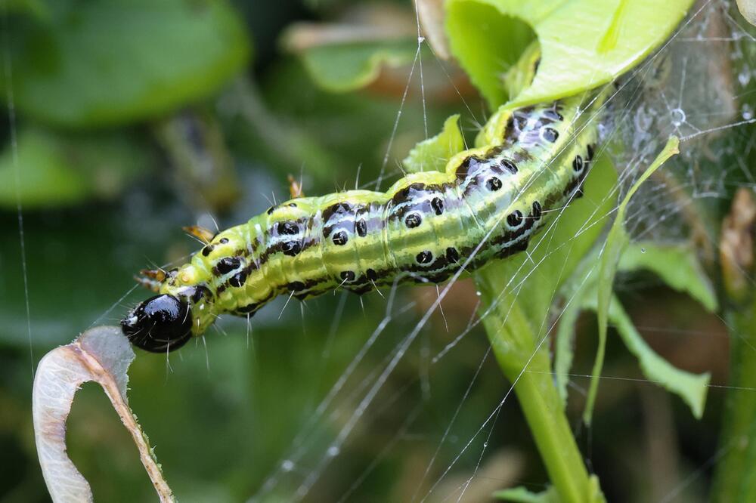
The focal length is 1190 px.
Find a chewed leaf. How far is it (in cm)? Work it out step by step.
Location: (610, 267)
Edges: (583, 419), (669, 138)
Apparent size = √((669 − 583)² + (419 − 138)²) = 294 px
True size ≈ 1.6 cm
Depth = focal length × true size ÷ apparent size = 1190 × 1.6 ÷ 294 = 6.5 cm
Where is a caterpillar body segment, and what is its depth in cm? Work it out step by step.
Location: (386, 226)
Edges: (125, 325), (594, 147)
Apparent size = √((594 − 125)² + (325 − 147)²) = 502 px
True size ≈ 3.0 cm
Depth = focal length × true size ÷ apparent size = 1190 × 3.0 ÷ 502 = 7.1 cm
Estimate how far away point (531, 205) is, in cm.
6.8
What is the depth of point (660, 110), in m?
0.079
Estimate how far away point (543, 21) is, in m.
0.067
